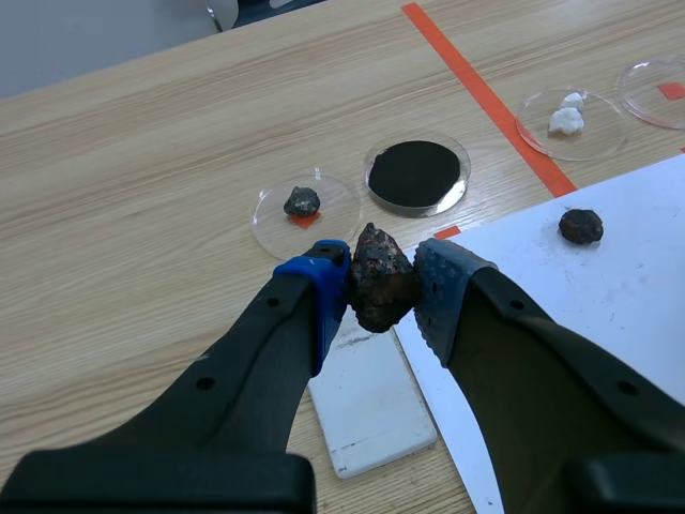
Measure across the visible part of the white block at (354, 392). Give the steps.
True size: about 6.2 cm
Edges: (314, 408), (409, 371)
Size in pixels = sqrt((409 - 314)^2 + (408 - 371)^2) = 102 px
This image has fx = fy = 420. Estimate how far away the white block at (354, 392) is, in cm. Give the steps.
Depth = focal length * true size / size in pixels = 420 * 6.2 / 102 = 25.5 cm
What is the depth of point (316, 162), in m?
0.383
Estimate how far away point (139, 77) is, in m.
0.492
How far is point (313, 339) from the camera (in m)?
0.125
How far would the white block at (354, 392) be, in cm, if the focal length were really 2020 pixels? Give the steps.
Depth = focal length * true size / size in pixels = 2020 * 6.2 / 102 = 122.8 cm
